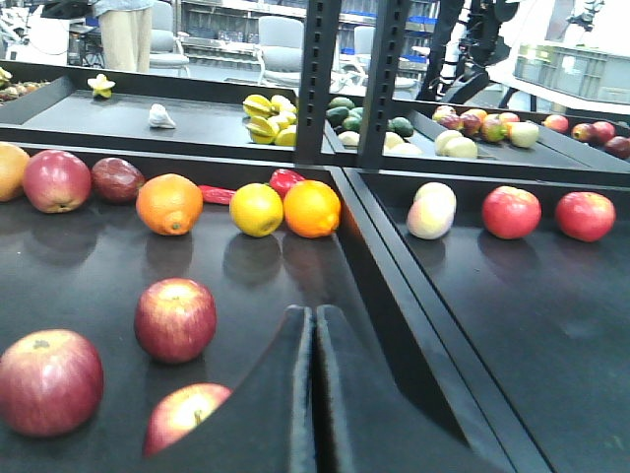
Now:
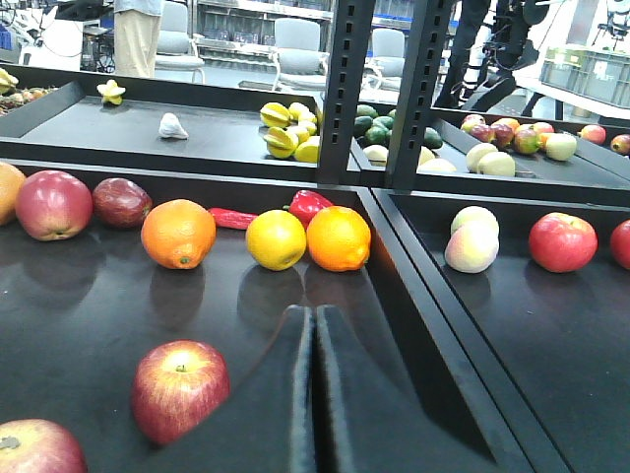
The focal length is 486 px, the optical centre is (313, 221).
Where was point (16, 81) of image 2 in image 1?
[10, 76]
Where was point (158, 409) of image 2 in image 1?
[158, 327]
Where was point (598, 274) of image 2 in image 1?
[544, 241]
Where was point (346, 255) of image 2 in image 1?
[318, 222]
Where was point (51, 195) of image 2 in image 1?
[55, 171]
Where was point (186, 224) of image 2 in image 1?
[176, 194]
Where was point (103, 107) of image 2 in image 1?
[94, 100]
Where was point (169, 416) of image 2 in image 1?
[167, 332]
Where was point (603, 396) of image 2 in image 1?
[532, 330]
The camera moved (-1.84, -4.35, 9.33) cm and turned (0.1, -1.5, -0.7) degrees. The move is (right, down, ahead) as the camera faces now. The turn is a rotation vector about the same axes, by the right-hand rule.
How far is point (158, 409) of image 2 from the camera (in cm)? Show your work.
In image 1: (158, 327)
Lens distortion: small
With the camera's turn undone = (158, 327) rotated by (-0.1, 1.5, 0.7) degrees = (171, 325)
Parallax in y = 325 - 409 = -84 px
Pixels from centre = 325 - 221 = 104 px
Depth = (focal length × move down - pixels from centre × move ahead) / parallax = (486 × (-4.35) - 104 × 9.33) / (-84) = (-2114.1 - 970.32) / (-84) = -3084.42 / (-84) = 36.7 cm
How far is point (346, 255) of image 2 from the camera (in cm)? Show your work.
In image 1: (318, 222)
Lens distortion: small
With the camera's turn undone = (318, 222) rotated by (-0.1, 1.5, 0.7) degrees = (331, 223)
Parallax in y = 223 - 255 = -32 px
Pixels from centre = 223 - 221 = 2 px
Depth = (focal length × move down - pixels from centre × move ahead) / parallax = (486 × (-4.35) - 2 × 9.33) / (-32) = (-2114.1 - 18.66) / (-32) = -2132.76 / (-32) = 66.6 cm
